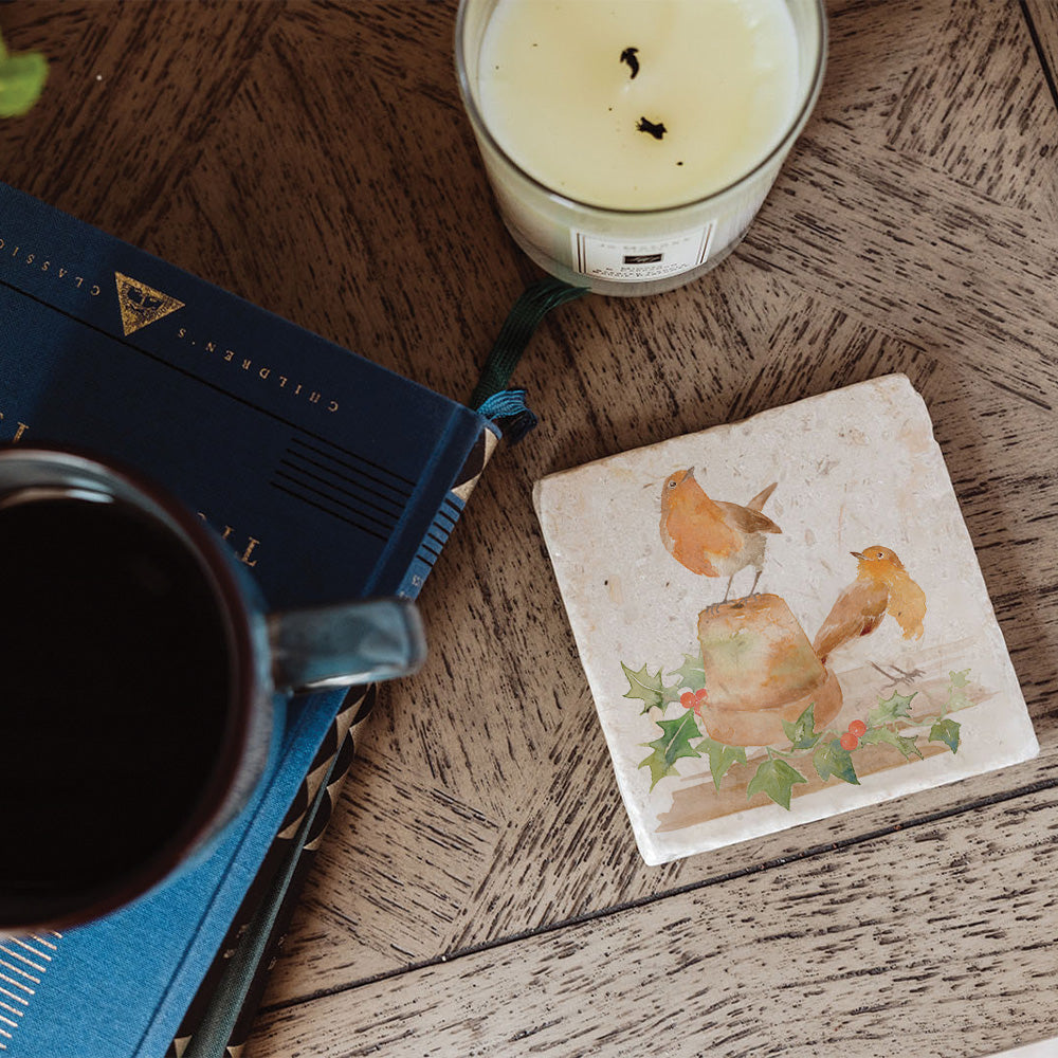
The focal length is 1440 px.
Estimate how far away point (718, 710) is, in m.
0.371
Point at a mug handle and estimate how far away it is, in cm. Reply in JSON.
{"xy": [344, 643], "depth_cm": 28.6}
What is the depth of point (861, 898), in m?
0.374
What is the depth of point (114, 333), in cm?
35.8
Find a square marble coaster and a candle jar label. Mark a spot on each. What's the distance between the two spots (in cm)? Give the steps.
Square marble coaster: at (783, 620), depth ≈ 37.2 cm
Candle jar label: at (641, 255), depth ≈ 34.6 cm
Gap in the image plane ≈ 9.7 cm
Depth gap = 37.2 - 34.6 = 2.6 cm
Total distance = sqrt(gap in the image plane^2 + depth gap^2) = sqrt(9.7^2 + 2.6^2) = 10.0 cm
